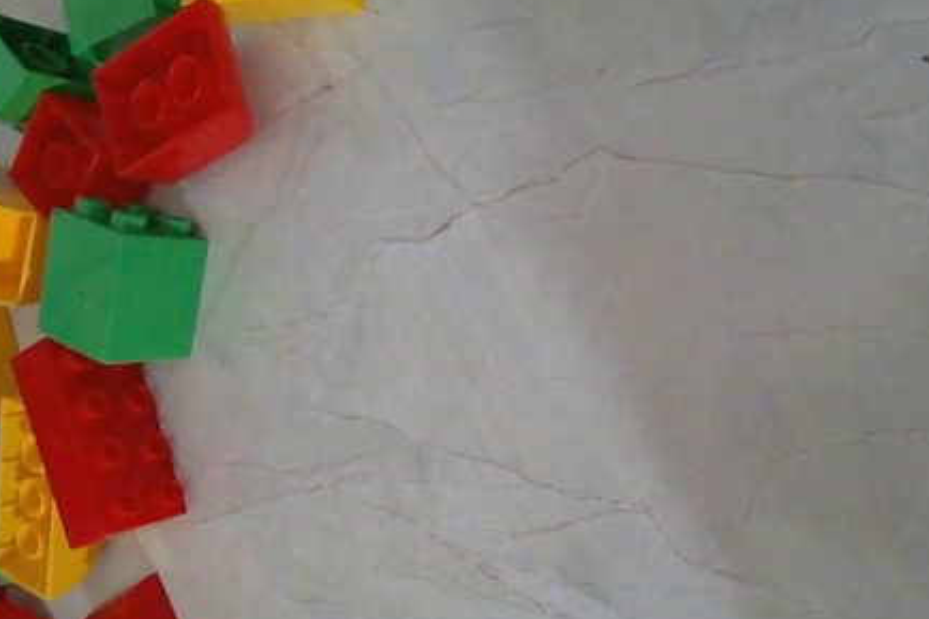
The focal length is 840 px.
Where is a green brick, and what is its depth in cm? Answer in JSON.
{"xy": [123, 270], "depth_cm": 23.6}
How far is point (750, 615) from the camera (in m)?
0.194
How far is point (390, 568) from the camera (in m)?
0.241
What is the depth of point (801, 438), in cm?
18.4
